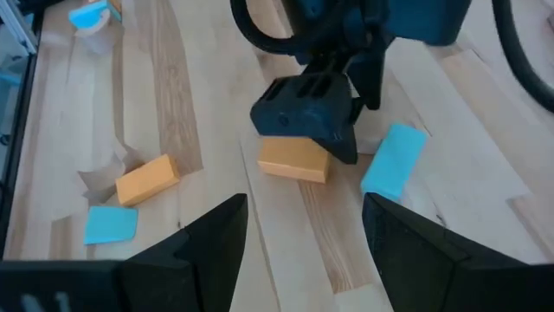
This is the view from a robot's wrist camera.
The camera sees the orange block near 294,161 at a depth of 10in.
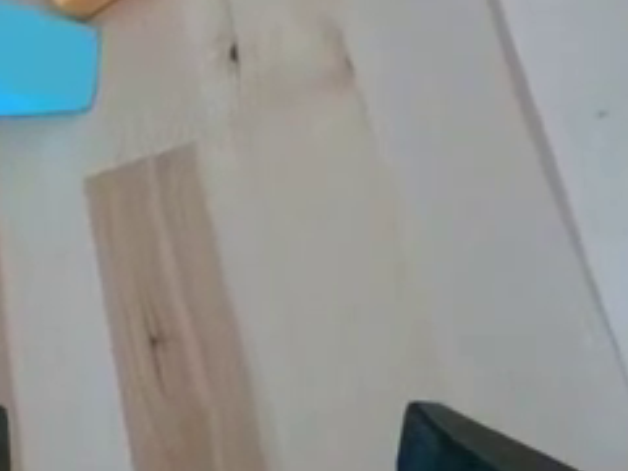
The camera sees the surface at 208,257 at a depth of 10in.
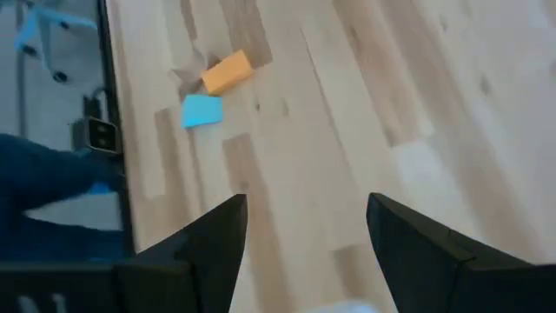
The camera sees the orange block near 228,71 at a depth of 13in.
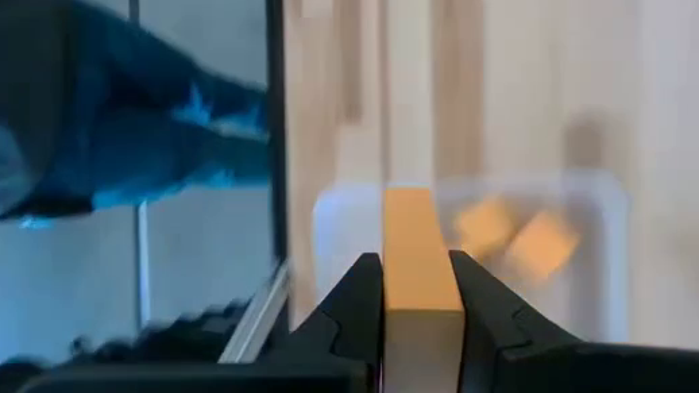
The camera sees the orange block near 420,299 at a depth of 3in.
